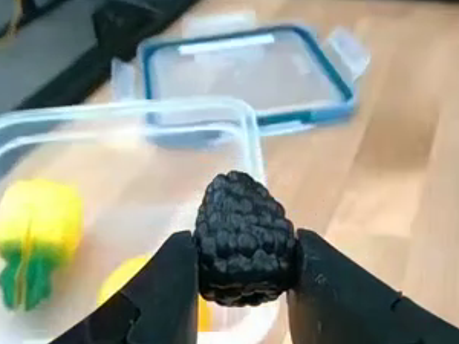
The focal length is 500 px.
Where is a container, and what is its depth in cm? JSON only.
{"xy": [158, 181], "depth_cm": 34.9}
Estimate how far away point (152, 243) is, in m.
0.30
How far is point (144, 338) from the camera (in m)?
0.06
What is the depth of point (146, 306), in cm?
7.1
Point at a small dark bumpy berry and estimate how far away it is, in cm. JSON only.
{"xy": [244, 230], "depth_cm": 9.9}
